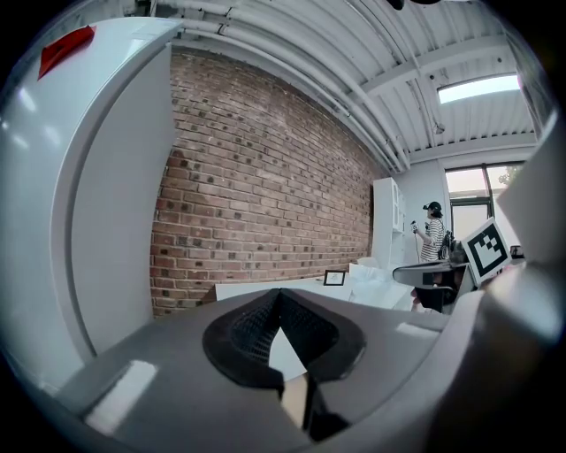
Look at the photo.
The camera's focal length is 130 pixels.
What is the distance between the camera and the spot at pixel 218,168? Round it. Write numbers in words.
twenty-seven inches
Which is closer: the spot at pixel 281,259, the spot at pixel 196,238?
the spot at pixel 196,238
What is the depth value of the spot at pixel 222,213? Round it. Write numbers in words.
twenty-eight inches
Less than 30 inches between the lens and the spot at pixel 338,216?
no
